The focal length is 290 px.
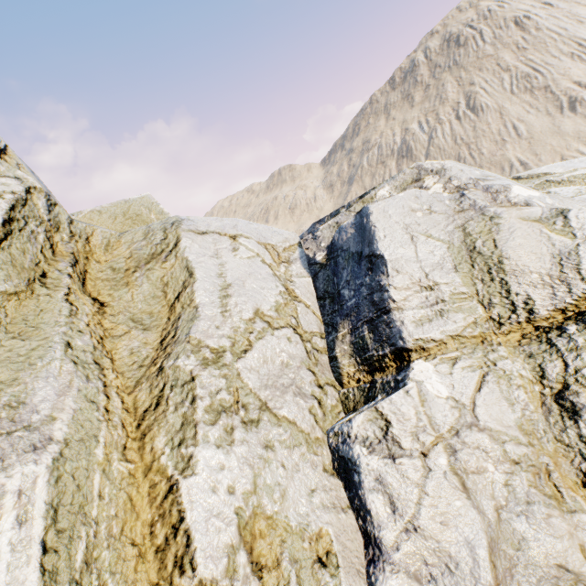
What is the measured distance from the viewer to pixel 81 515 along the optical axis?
2.36 m

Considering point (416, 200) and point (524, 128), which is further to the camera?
point (524, 128)

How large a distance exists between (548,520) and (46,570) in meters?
4.30

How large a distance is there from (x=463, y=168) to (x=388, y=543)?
6571 mm

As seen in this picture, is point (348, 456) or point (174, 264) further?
point (174, 264)

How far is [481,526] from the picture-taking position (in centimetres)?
288

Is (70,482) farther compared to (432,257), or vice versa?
(432,257)

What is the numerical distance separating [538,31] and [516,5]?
13.5 m

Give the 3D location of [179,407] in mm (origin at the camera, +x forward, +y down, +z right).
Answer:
(3371, 1322, -1301)

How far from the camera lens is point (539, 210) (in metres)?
4.58

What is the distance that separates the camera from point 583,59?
156 feet

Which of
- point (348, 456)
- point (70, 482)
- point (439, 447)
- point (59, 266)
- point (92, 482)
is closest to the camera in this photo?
point (70, 482)

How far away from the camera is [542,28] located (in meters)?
54.7

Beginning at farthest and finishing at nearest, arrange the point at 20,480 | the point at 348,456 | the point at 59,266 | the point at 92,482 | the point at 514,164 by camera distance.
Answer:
1. the point at 514,164
2. the point at 59,266
3. the point at 348,456
4. the point at 92,482
5. the point at 20,480

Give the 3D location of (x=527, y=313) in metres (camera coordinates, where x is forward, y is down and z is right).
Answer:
(3.98, 0.28, 3.19)

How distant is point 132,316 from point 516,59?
8064 cm

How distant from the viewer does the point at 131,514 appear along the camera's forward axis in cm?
274

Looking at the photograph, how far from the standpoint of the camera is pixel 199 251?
548cm

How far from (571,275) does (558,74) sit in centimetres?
7007

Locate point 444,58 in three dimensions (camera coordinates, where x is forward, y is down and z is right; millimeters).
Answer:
(69438, -55658, 35912)

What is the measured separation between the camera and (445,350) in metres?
4.12

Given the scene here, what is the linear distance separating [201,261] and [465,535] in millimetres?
5057

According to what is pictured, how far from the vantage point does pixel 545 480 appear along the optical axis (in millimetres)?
3111
